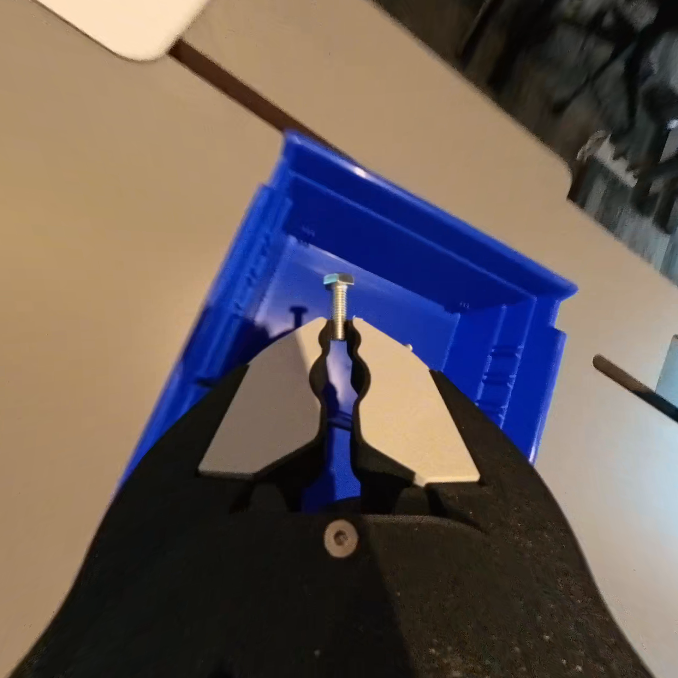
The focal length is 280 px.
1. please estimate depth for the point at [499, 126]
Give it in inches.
12.5 inches
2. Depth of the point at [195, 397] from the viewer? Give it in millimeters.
155 millimeters
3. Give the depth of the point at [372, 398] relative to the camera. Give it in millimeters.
81 millimeters
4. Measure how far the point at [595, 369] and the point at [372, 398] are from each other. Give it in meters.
0.427 meters
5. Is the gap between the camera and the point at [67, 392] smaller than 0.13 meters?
No
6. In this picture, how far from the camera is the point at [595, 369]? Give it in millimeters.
364 millimeters
